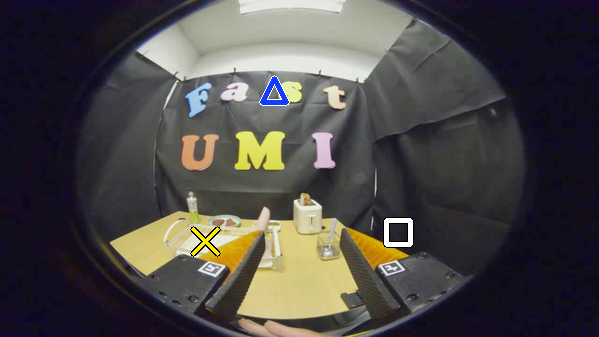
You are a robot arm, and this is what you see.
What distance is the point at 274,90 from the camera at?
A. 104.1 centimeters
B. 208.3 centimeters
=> A
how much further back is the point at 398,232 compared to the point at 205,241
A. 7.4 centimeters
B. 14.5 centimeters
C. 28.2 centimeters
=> C
